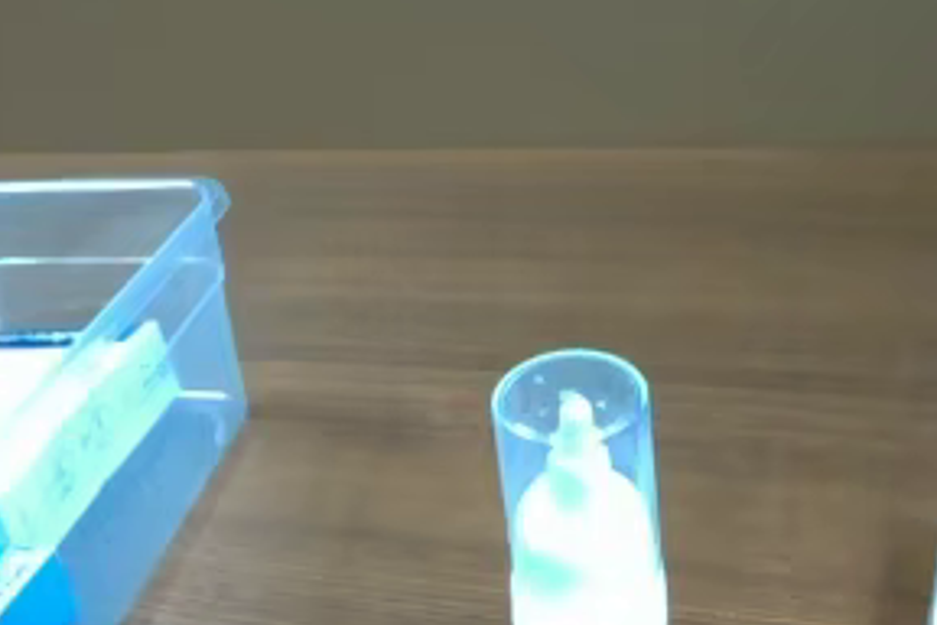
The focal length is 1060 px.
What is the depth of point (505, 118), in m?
0.634
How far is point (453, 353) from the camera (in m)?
0.451
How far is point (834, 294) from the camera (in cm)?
45.9
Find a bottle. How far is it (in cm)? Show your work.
Location: (570, 398)
Edge pixels: (511, 572), (660, 560)
Span in pixels = √((660 − 511)² + (572 − 560)²) = 149 px
Real span ≈ 2.9 cm
Distance = focal length × real span ÷ span in pixels = 1060 × 2.9 ÷ 149 = 20.6 cm
